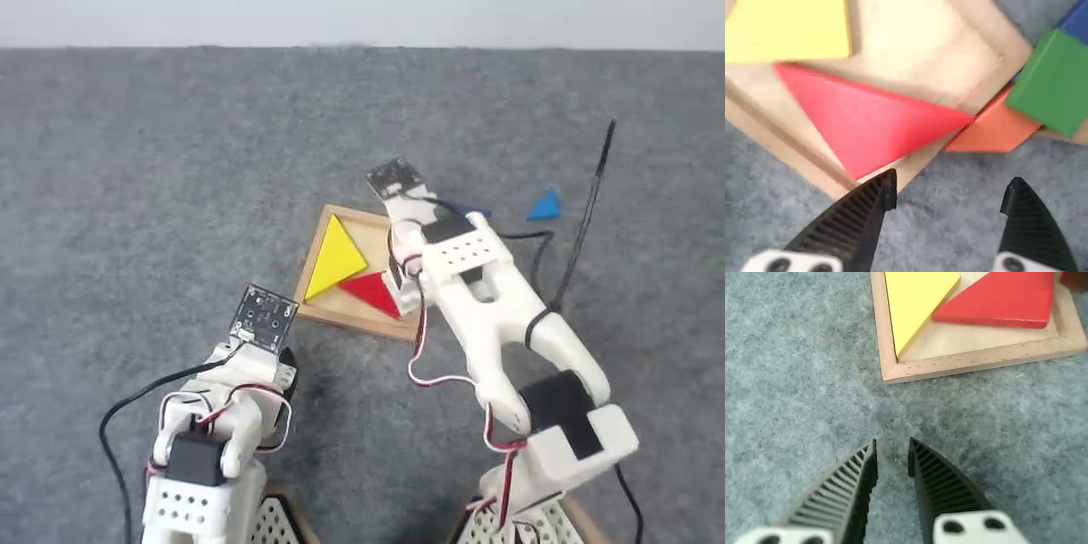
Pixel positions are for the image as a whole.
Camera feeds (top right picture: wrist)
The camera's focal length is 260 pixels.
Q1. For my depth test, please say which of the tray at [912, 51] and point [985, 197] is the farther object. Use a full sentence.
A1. Of the tray at [912, 51] and point [985, 197], the camera is farther from point [985, 197].

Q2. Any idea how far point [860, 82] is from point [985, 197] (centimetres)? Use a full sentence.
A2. The segment joining point [860, 82] and point [985, 197] has a length of 9.4 cm.

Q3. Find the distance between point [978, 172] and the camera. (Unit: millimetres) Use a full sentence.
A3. Seen from the camera, point [978, 172] lies at a depth of 144 mm.

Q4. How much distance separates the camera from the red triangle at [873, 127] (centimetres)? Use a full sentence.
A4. The distance from the camera to the red triangle at [873, 127] is 12.7 cm.

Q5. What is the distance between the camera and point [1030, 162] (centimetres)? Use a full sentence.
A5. The range from the camera to point [1030, 162] is 14.2 cm.

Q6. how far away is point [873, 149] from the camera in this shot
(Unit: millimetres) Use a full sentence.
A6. The distance between the lens and point [873, 149] is 131 mm.

